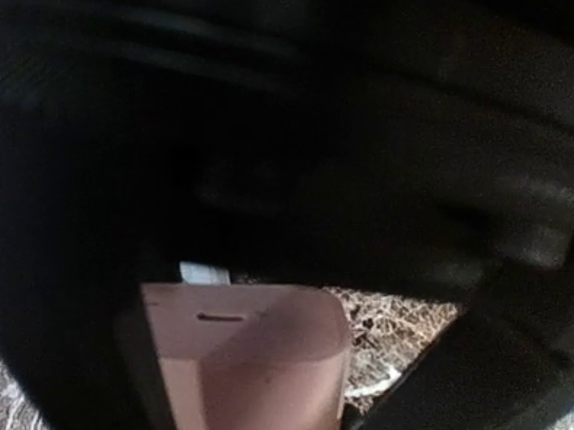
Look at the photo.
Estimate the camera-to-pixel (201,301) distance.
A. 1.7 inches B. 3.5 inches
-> B.
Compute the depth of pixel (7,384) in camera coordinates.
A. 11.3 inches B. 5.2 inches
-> A.
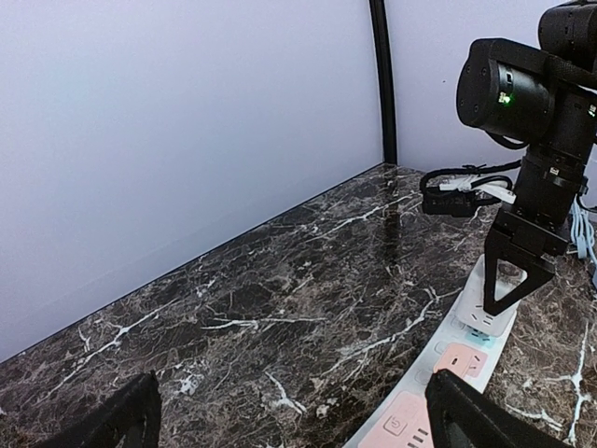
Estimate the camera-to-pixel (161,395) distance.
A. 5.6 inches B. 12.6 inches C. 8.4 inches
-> B.
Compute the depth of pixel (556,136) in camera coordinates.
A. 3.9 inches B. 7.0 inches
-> B.
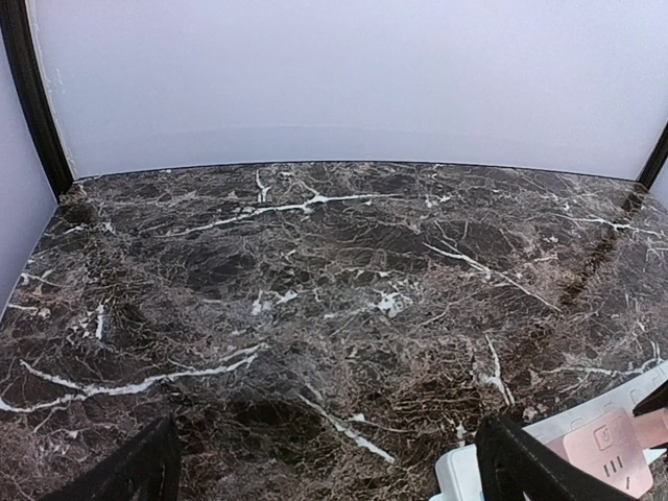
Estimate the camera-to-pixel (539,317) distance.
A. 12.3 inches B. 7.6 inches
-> A.
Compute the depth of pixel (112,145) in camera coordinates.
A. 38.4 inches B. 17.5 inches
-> B.
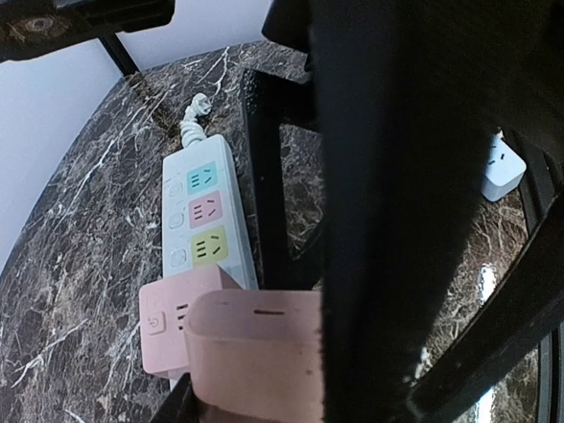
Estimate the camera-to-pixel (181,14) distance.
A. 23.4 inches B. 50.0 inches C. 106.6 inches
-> A.
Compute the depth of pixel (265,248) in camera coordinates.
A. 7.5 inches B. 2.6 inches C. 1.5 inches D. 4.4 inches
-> D.
